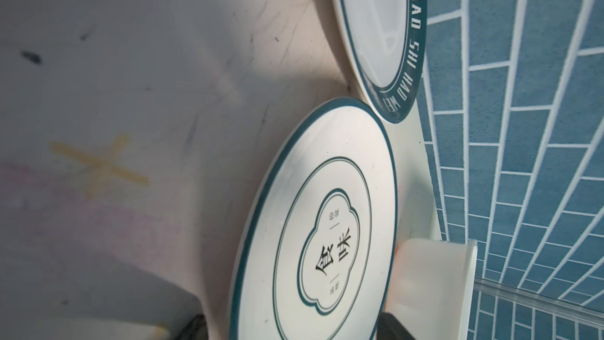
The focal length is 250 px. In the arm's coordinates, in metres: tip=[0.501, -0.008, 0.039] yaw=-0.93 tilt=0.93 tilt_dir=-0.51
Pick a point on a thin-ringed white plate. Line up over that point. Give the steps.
Thin-ringed white plate: pixel (318, 242)
Going straight down, the gripper lands at: (255, 306)
Error right in the image ≈ 0.055 m
Error up in the image ≈ 0.009 m
Image right, in the arm's axes = (cos(yaw), sin(yaw)) = (cos(-0.93), sin(-0.93)) = (0.598, -0.802)
Image up, in the arm's axes = (-sin(yaw), cos(yaw)) = (0.802, 0.598)
Move = error right × image right + error up × image up = 0.055 × (0.598, -0.802) + 0.009 × (0.802, 0.598) = (0.040, -0.039) m
Target = tip + move = (0.501, -0.008) + (0.040, -0.039) = (0.541, -0.047) m
Distance to move = √(0.040² + (-0.039)²) = 0.056 m
Lined up already (within 0.02 m)? 0.056 ≥ 0.02, so no
